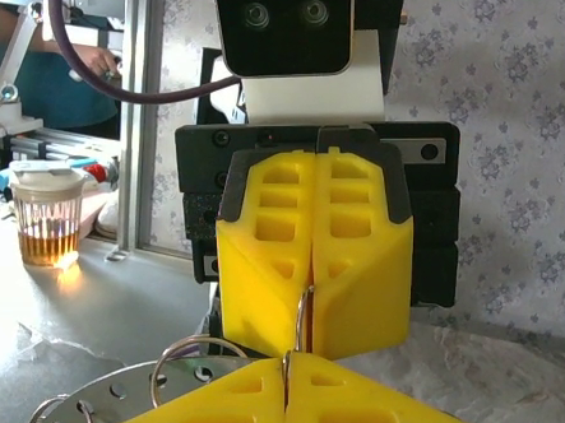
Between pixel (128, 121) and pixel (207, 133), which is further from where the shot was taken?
pixel (128, 121)
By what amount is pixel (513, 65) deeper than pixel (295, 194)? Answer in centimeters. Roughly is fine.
48
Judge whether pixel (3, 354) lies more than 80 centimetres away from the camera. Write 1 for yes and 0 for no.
0
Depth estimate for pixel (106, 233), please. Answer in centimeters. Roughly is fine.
80
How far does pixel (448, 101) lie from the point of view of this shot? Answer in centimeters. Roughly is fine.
64
